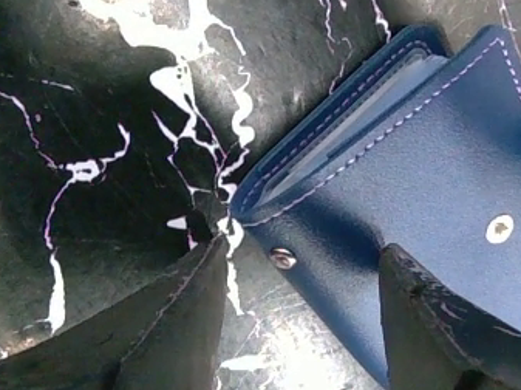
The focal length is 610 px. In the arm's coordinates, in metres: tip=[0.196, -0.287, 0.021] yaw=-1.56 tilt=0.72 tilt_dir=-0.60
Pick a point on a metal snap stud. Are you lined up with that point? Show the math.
Metal snap stud: pixel (282, 257)
Going straight down, the gripper lands at: (299, 257)
Gap right in the image ≈ -0.005 m
Gap up in the image ≈ 0.001 m
Image right, in the arm's axes = (cos(yaw), sin(yaw)) = (cos(-1.56), sin(-1.56)) = (0.011, -1.000)
Image up, in the arm's axes = (-sin(yaw), cos(yaw)) = (1.000, 0.011)
Move = gap right × image right + gap up × image up = -0.005 × (0.011, -1.000) + 0.001 × (1.000, 0.011) = (0.001, 0.005) m
Goal = tip + move = (0.196, -0.287) + (0.001, 0.005) = (0.197, -0.282) m
Distance to move = √(0.001² + 0.005²) = 0.005 m
Lined up (within 0.02 m)? 0.005 < 0.02, so yes
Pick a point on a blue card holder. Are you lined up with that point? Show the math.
Blue card holder: pixel (430, 153)
Going straight down, the gripper lands at: (299, 257)
Gap right in the image ≈ 0.032 m
Gap up in the image ≈ 0.025 m
Image right, in the arm's axes = (cos(yaw), sin(yaw)) = (cos(-1.56), sin(-1.56)) = (0.011, -1.000)
Image up, in the arm's axes = (-sin(yaw), cos(yaw)) = (1.000, 0.011)
Move = gap right × image right + gap up × image up = 0.032 × (0.011, -1.000) + 0.025 × (1.000, 0.011) = (0.025, -0.032) m
Goal = tip + move = (0.196, -0.287) + (0.025, -0.032) = (0.221, -0.319) m
Distance to move = √(0.025² + (-0.032)²) = 0.041 m
Lined up (within 0.02 m)? 0.041 ≥ 0.02, so no
